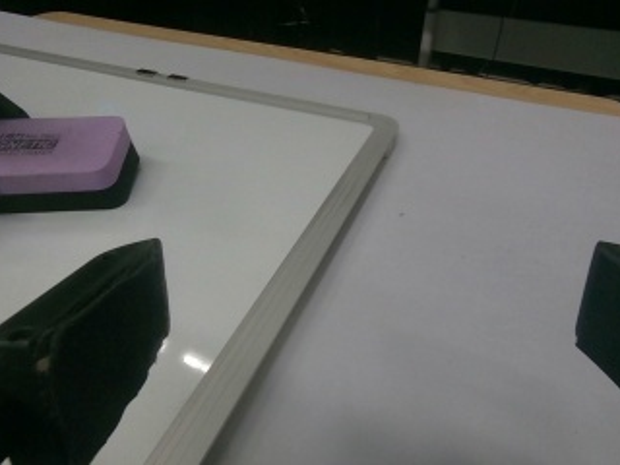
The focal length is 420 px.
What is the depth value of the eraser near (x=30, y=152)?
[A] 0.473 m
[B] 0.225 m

B

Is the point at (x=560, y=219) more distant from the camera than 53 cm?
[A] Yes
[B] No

B

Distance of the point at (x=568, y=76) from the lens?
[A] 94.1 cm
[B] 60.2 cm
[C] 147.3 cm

C

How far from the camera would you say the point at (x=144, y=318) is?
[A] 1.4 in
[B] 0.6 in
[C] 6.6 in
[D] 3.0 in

D

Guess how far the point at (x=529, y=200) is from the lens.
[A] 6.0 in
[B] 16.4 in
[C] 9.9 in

C

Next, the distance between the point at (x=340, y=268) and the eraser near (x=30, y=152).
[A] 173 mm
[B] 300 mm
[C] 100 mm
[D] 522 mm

A

